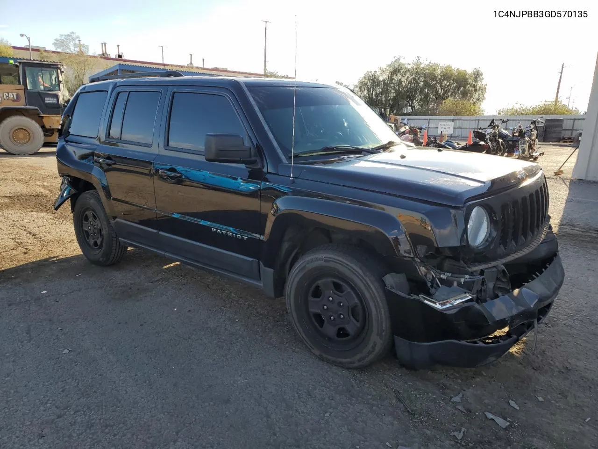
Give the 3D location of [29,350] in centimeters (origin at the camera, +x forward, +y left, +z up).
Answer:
(330, 200, -93)

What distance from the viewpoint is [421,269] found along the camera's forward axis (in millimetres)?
2561

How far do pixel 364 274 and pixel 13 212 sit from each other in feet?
23.0

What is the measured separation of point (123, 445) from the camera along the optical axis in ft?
7.80

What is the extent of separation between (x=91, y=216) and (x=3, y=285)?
1105mm

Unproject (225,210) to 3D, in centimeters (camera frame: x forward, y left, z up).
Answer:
(348, 58, 11)

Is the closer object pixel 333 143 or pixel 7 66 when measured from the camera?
pixel 333 143

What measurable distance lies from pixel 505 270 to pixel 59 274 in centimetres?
443

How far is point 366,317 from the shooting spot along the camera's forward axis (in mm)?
2848

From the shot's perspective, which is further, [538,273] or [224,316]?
[224,316]

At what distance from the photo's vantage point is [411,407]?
2652 mm

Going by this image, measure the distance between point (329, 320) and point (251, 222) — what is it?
93cm

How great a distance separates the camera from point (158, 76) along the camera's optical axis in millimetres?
4449

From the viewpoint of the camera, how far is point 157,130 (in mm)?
3982

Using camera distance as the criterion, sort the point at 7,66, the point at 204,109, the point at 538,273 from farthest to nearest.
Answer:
the point at 7,66, the point at 204,109, the point at 538,273

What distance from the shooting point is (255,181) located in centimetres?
324

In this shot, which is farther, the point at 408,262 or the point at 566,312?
the point at 566,312

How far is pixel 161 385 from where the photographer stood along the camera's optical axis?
113 inches

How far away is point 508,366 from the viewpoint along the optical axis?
3.04 metres

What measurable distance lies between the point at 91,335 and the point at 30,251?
272 cm

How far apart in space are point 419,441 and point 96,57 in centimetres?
5137

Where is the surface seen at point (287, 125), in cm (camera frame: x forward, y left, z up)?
(341, 9, 76)

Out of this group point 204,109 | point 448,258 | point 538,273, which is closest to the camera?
point 448,258
